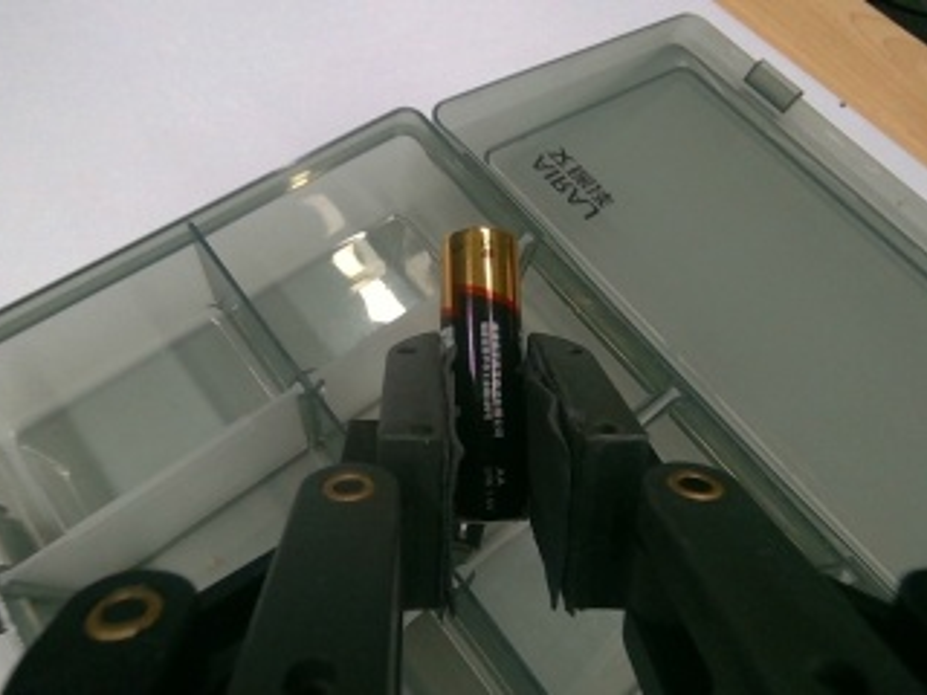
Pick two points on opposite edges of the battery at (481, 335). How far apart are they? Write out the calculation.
Actual size ≈ 4.8 cm
Endpoints: (478, 227), (487, 519)
Size in pixels = √((487 - 478)² + (519 - 227)²) = 292 px
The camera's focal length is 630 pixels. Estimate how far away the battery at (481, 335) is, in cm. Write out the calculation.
Distance from the camera = focal length × actual size / size in pixels = 630 × 4.8 / 292 = 10.4 cm
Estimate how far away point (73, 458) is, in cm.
15.7
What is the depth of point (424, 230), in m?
0.197
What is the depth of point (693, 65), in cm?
23.3
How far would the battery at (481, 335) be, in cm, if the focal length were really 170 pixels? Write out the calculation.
Distance from the camera = focal length × actual size / size in pixels = 170 × 4.8 / 292 = 2.8 cm
